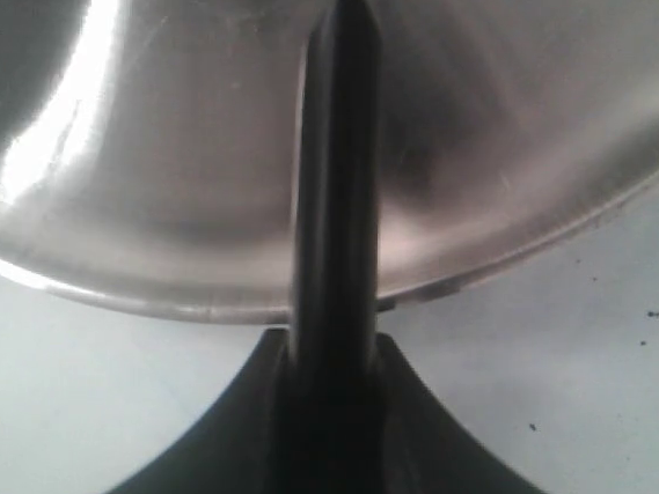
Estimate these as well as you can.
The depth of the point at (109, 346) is 0.15 m.
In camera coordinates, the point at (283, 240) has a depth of 0.13 m.
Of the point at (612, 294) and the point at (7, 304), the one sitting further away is the point at (7, 304).
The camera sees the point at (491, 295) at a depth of 0.13 m.
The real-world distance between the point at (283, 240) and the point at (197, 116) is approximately 0.03 m.
